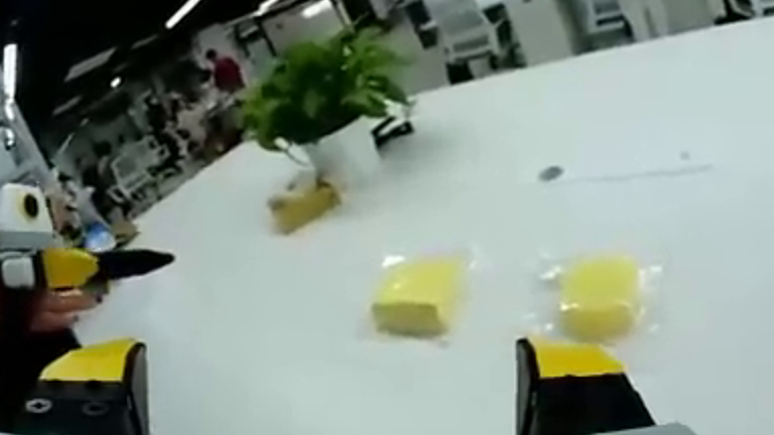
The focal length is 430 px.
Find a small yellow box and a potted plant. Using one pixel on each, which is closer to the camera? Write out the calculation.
Small yellow box: at (418, 297), depth ≈ 42.6 cm
Potted plant: at (311, 105), depth ≈ 76.6 cm
Depths: 42.6 < 76.6
Closer to the camera: small yellow box
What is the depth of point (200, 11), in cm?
559.5
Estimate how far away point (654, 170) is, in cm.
44.6
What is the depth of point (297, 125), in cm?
86.1
